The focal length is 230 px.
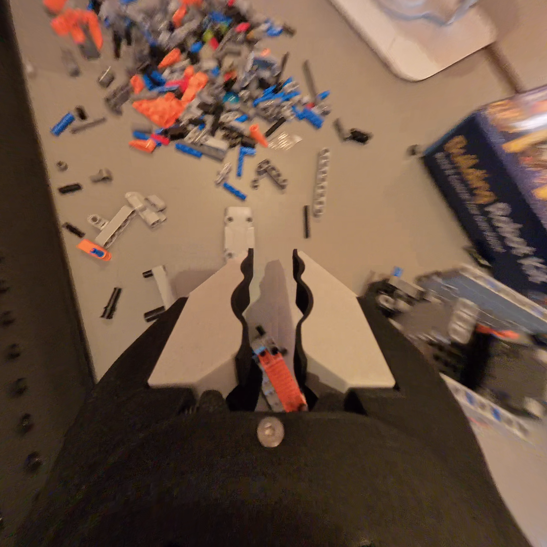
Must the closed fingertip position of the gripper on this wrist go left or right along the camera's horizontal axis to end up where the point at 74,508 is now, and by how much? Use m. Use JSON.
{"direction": "left", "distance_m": 0.035}

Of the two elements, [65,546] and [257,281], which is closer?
[65,546]

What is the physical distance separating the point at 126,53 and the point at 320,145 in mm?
209

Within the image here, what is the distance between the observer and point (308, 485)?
1.66 inches

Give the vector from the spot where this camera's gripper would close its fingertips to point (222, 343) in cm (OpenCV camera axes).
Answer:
(-1.7, 3.7, -7.9)

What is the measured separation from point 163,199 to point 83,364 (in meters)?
0.14

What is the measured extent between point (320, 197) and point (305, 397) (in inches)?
6.79

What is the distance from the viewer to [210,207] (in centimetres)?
20.4

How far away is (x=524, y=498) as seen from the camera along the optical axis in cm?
18.0

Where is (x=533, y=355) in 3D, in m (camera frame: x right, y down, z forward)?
(0.163, 0.051, 0.144)

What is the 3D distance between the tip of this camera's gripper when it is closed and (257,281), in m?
0.05

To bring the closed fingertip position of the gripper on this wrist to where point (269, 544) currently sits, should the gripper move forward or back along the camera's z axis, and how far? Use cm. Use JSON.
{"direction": "back", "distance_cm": 11.6}

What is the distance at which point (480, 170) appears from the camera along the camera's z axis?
0.633 ft

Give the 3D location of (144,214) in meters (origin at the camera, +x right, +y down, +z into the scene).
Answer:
(-0.108, -0.050, 0.192)

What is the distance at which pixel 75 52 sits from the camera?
0.22m

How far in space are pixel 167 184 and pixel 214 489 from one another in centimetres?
21.7

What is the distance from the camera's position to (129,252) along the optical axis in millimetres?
186

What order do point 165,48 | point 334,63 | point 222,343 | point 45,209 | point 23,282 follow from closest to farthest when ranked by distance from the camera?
point 222,343, point 23,282, point 45,209, point 165,48, point 334,63

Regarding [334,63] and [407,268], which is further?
[334,63]

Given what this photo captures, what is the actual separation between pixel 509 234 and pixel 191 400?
264mm

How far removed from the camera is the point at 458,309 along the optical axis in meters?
0.12

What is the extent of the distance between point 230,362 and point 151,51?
0.983 ft

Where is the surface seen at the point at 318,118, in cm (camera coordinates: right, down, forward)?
(4.5, -15.6, 23.1)

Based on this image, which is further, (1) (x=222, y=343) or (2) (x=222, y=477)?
(1) (x=222, y=343)

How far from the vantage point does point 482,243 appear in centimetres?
21.5

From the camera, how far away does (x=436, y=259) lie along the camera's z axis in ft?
0.72

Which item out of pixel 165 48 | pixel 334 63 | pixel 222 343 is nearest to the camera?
pixel 222 343
